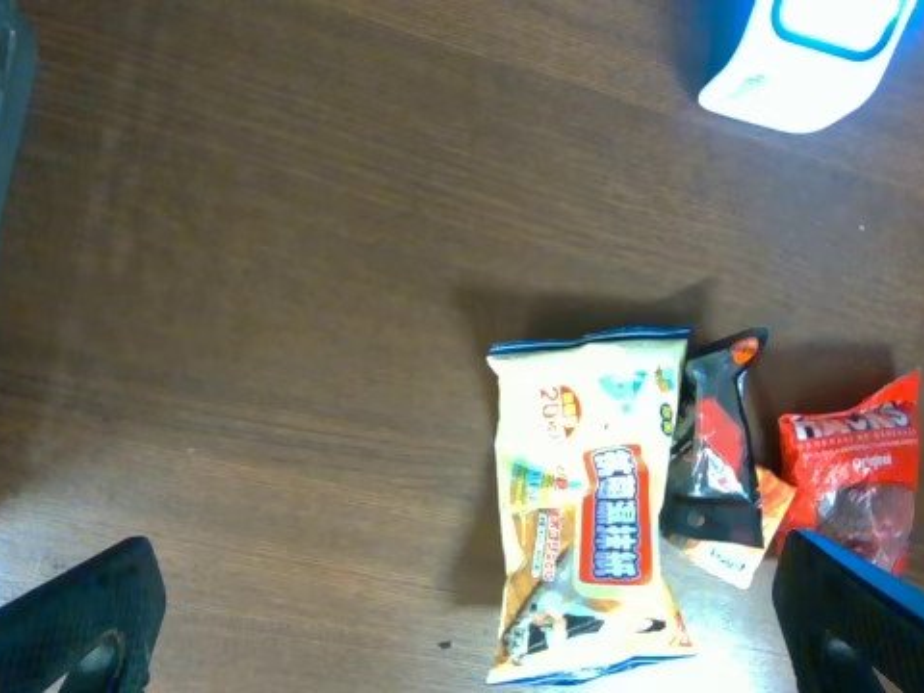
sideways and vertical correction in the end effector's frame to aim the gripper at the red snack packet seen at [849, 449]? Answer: Move the gripper 9.6 in right and 6.4 in down.
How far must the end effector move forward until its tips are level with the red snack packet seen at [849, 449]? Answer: 10.3 in or so.
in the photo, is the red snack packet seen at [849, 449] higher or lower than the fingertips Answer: In the photo, the red snack packet seen at [849, 449] appears higher than the fingertips.
